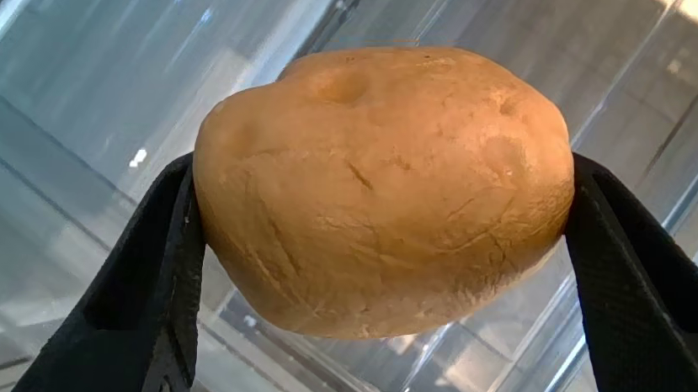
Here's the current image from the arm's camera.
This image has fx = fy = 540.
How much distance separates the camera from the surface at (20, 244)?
30.3cm.

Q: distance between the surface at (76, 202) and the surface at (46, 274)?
4.6cm.

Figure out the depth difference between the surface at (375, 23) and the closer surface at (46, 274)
9.8cm.

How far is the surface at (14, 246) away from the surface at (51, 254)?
2.5cm.

